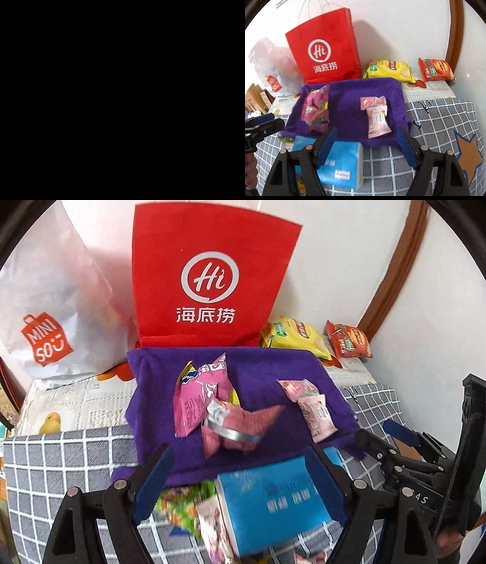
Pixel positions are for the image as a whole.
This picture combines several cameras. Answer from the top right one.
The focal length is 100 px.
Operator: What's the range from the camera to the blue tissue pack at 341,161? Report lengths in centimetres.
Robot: around 13.3 cm
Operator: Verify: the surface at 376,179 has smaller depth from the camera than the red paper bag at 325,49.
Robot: yes
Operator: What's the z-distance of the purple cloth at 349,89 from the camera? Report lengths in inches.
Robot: around 13.0 in
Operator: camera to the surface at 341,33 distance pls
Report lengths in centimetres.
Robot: around 22.7 cm
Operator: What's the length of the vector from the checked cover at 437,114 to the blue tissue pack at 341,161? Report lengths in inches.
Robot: around 10.6 in
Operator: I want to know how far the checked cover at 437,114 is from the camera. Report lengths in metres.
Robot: around 0.226 m
